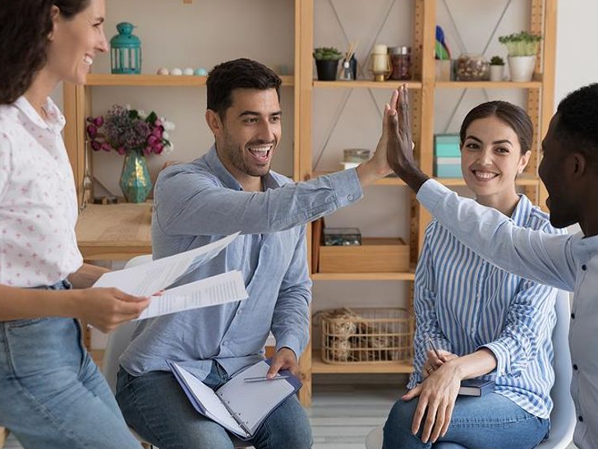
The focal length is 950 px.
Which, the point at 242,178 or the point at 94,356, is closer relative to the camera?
the point at 242,178

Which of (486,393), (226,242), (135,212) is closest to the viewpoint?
(226,242)

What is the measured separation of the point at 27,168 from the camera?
1.40 m

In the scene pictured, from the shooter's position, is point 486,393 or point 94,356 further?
point 94,356

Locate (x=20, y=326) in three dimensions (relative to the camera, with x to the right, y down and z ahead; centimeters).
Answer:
(-42, 15, 144)

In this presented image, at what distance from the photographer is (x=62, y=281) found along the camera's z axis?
1553 millimetres

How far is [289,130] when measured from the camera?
4.07 metres

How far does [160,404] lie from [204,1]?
2.28 m

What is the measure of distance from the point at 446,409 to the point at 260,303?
56 centimetres

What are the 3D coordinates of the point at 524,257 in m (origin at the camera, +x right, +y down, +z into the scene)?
(0.45, 0.07, 1.88)

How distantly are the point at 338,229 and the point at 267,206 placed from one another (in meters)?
2.03

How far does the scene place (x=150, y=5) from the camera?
156 inches

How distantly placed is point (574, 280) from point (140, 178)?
2391 millimetres

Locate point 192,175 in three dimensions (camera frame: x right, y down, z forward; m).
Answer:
(-0.25, -0.12, 2.26)

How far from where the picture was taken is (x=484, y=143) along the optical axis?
7.72 ft

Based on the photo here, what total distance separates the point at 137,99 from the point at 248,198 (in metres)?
2.06

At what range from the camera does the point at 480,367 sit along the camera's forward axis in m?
2.09

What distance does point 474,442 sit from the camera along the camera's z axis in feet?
6.74

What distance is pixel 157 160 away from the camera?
13.2 ft

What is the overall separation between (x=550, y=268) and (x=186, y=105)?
2473mm

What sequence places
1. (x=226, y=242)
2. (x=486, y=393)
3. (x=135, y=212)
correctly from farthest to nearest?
(x=135, y=212), (x=486, y=393), (x=226, y=242)

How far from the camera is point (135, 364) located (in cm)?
222
